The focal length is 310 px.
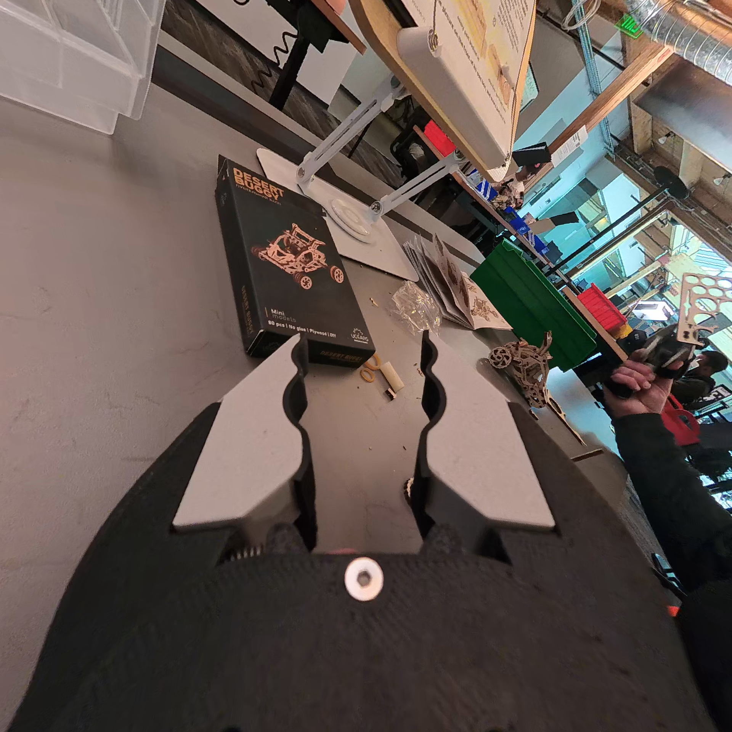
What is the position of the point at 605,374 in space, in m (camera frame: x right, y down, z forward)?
(1.980, 0.068, 2.538)

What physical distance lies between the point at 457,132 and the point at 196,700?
409 millimetres

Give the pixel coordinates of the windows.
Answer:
(619, 249)

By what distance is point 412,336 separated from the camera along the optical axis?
0.343 meters

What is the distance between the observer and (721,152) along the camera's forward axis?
3182 mm

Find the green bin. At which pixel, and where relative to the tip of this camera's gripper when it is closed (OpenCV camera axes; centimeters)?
[530, 301], offset (32.8, -11.3, 46.0)

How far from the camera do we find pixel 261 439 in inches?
3.11

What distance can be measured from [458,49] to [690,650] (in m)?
0.579

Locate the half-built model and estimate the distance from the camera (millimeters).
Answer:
[522,368], 447 millimeters

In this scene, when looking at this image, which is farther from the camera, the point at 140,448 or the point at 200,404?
the point at 200,404

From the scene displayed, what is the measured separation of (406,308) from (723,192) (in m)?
7.697

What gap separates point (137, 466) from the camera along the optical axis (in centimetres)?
12.1

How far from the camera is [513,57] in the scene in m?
0.370

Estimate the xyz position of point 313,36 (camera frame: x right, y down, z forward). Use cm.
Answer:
(-21.8, -137.2, 127.9)

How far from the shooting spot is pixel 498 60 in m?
0.344

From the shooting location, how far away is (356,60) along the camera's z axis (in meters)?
3.975

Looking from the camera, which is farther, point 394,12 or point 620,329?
point 620,329

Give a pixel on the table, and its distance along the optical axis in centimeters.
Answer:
(99, 277), 15.5 centimeters

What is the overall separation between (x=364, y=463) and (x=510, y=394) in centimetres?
31.2

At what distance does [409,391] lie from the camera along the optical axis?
0.904 feet

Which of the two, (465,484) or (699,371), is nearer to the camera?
(465,484)
